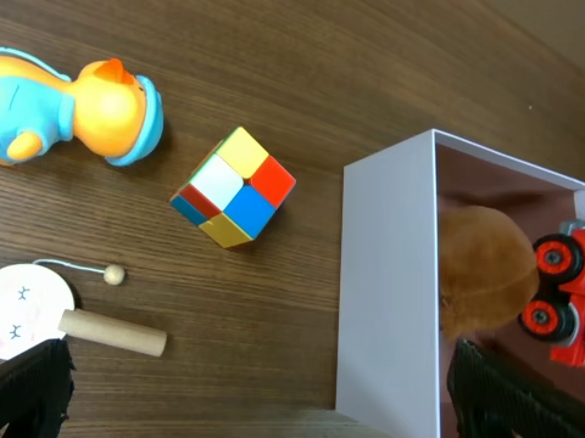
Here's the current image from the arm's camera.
Operator: How far from the camera would you say the colourful puzzle cube located at x=234, y=192 is? Roughly is fine.
Robot: approx. 229mm
Operator: How wide do my fingers need to spread to hold the colourful puzzle cube located at x=234, y=192? Roughly is fine.
Robot: approx. 51mm
Operator: What's the z-distance of the wooden handle located at x=83, y=324 from the camera? Roughly is fine.
Robot: approx. 215mm
Operator: Checking: how far is the small orange toy located at x=18, y=110 from my camera right now? Roughly is fine.
Robot: approx. 186mm
Operator: Could you estimate how far the brown plush located at x=489, y=279 is from the camera? Roughly is fine.
Robot: approx. 273mm
